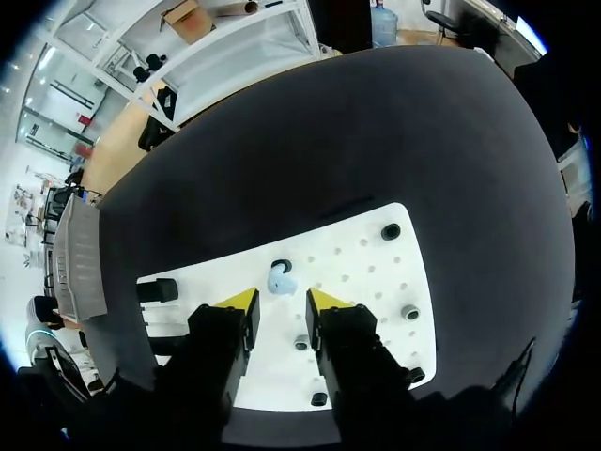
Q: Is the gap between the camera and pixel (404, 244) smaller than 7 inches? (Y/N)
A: Y
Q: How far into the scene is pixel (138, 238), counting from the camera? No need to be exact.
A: 8 inches
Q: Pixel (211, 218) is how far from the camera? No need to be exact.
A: 7 inches
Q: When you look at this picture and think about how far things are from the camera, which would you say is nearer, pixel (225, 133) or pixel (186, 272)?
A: pixel (186, 272)
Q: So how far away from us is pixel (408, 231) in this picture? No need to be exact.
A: 5 inches
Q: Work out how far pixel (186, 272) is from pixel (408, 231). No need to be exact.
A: 8 inches
